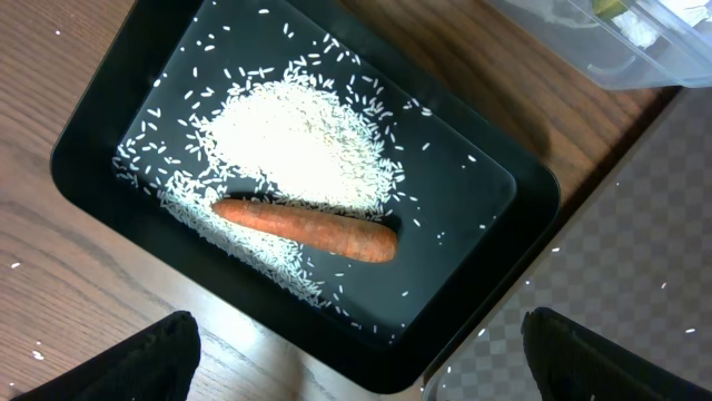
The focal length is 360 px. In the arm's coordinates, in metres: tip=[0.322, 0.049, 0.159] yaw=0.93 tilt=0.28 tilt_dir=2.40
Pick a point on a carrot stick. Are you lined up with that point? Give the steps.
Carrot stick: pixel (359, 240)
Going straight down, the gripper lands at: (351, 207)
Offset right in the image ≈ 0.005 m
Offset up in the image ≈ -0.019 m
Image right, in the arm's axes = (cos(yaw), sin(yaw)) = (cos(0.93), sin(0.93)) = (0.598, 0.802)
Image up, in the arm's axes = (-sin(yaw), cos(yaw)) = (-0.802, 0.598)
Move = offset right · image right + offset up · image up = 0.005 · (0.598, 0.802) + (-0.019) · (-0.802, 0.598) = (0.018, -0.007) m
Goal = tip + move = (0.322, 0.049) + (0.018, -0.007) = (0.340, 0.042) m
Distance to move = √(0.018² + (-0.007)²) = 0.019 m
Lined up (within 0.02 m)? 0.019 < 0.02, so yes
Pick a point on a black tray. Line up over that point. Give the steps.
Black tray: pixel (461, 272)
Going straight down, the gripper lands at: (351, 207)
Offset right in the image ≈ 0.081 m
Offset up in the image ≈ -0.048 m
Image right, in the arm's axes = (cos(yaw), sin(yaw)) = (cos(0.93), sin(0.93)) = (0.598, 0.802)
Image up, in the arm's axes = (-sin(yaw), cos(yaw)) = (-0.802, 0.598)
Move = offset right · image right + offset up · image up = 0.081 · (0.598, 0.802) + (-0.048) · (-0.802, 0.598) = (0.087, 0.036) m
Goal = tip + move = (0.322, 0.049) + (0.087, 0.036) = (0.409, 0.085) m
Distance to move = √(0.087² + 0.036²) = 0.094 m
Lined up before the move (within 0.02 m)? 0.094 ≥ 0.02, so no
